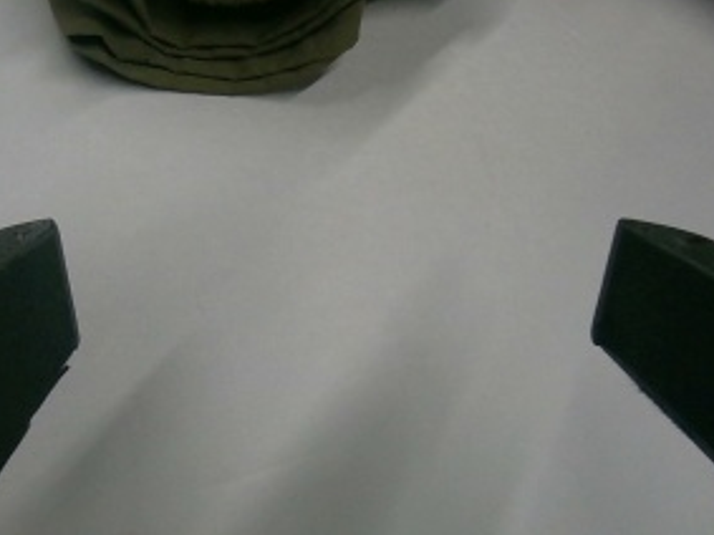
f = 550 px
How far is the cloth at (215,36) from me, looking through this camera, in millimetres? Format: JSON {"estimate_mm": 171}
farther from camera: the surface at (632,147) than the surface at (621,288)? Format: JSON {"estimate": true}
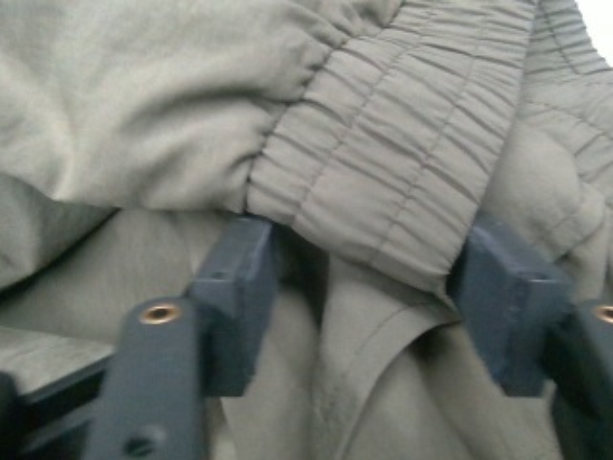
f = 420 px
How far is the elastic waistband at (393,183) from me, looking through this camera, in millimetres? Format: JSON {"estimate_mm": 93}
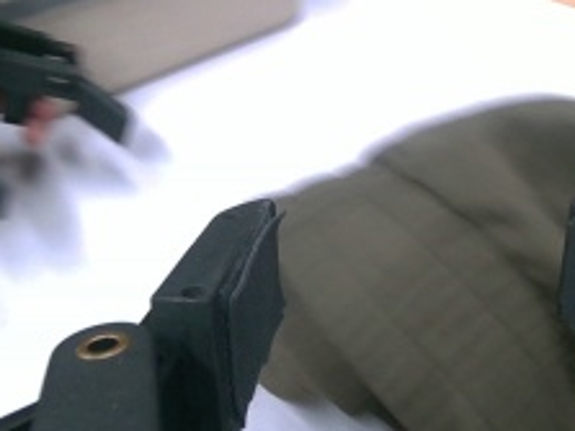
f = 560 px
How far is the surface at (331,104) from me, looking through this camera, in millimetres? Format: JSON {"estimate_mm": 387}
